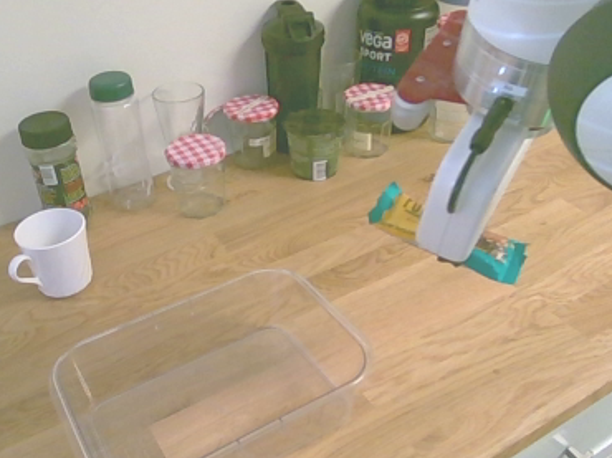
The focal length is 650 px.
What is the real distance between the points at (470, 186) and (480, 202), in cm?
1.1
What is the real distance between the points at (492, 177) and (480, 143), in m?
0.023
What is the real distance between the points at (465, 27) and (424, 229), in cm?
12.2
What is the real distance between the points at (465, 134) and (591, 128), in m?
0.130
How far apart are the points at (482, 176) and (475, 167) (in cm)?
0.6
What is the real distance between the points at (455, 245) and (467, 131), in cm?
6.9
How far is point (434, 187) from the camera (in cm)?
38.4
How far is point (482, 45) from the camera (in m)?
0.364
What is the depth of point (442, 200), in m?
0.385
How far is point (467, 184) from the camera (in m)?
0.372
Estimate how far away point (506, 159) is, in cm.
37.6
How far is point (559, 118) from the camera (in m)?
0.376
